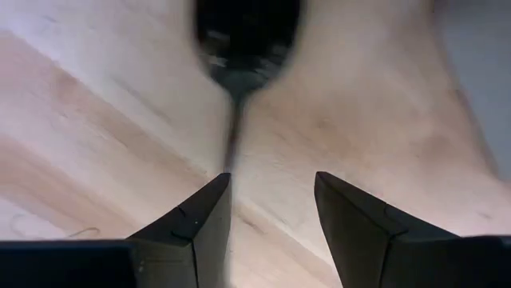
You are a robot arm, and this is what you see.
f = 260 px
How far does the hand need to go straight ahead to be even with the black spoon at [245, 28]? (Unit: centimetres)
2.3 cm
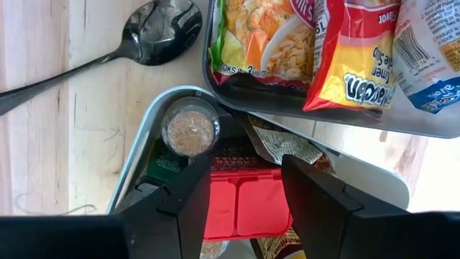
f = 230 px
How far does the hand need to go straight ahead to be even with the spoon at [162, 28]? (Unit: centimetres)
8.5 cm
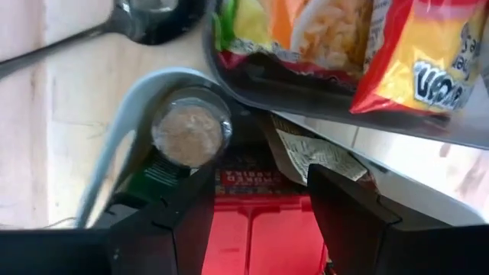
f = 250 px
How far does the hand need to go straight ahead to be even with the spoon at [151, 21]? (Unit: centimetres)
5.7 cm
